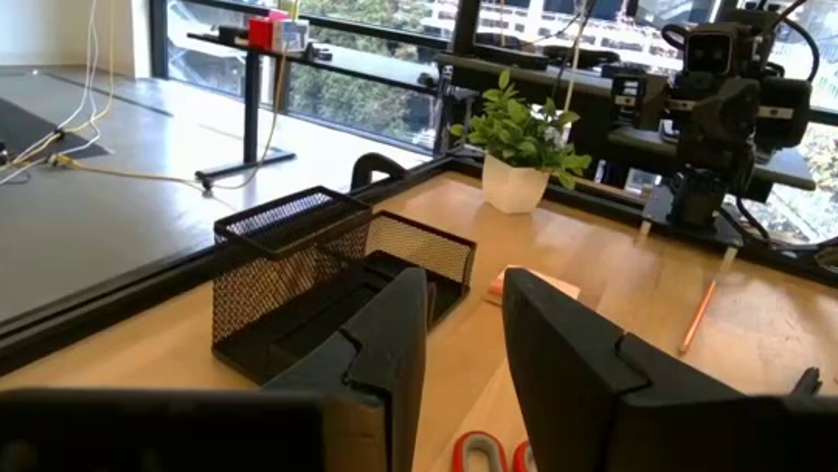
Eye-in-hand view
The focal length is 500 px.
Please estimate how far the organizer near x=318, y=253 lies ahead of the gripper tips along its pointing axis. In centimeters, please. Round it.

Estimated 24 centimeters.

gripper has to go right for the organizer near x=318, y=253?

No

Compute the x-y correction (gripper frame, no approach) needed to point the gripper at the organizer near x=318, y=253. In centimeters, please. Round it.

It's 8 centimeters left and 11 centimeters down.

